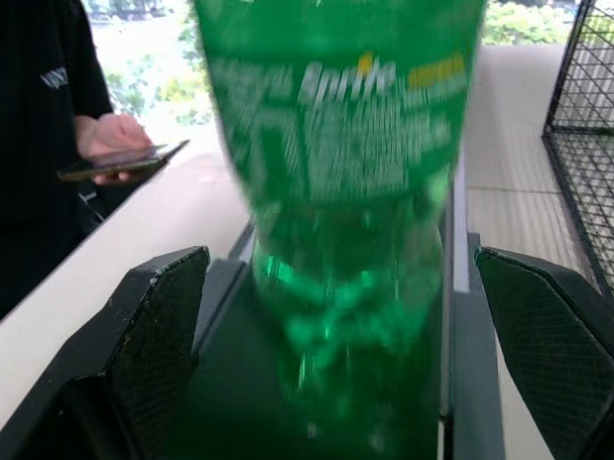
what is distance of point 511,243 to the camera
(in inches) 10.3 in
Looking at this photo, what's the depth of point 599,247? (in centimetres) 25.3 cm
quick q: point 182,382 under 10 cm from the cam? yes
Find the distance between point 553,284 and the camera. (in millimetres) 71 mm
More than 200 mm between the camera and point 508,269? no
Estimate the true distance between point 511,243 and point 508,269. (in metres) 0.200 m
